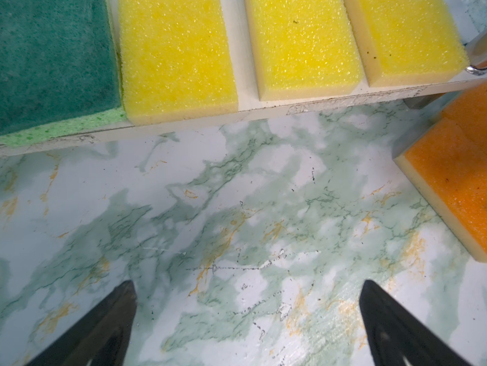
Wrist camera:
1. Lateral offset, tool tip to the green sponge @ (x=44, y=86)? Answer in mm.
114 left
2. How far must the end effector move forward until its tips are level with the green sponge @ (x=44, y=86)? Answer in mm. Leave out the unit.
75
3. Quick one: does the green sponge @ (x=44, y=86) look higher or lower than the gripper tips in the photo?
higher
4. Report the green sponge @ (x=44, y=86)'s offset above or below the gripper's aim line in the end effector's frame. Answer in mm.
64 up
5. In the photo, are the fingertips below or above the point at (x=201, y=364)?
above
